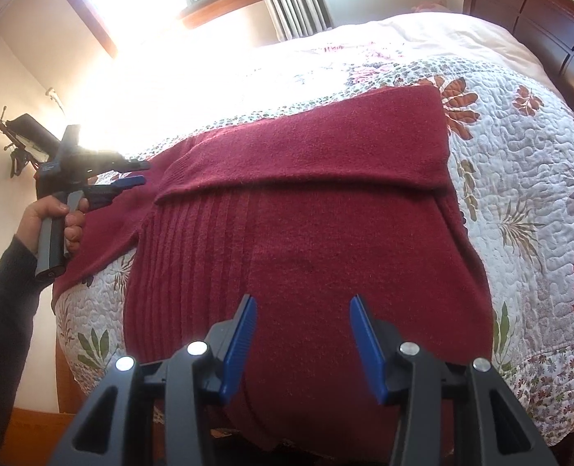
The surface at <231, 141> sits 13.0 inches from the camera.
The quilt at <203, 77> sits 43.2 inches from the camera.
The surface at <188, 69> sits 64.6 inches from the camera.
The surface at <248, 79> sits 35.2 inches from the camera.
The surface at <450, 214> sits 8.5 inches from the camera.
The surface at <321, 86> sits 28.1 inches from the camera.
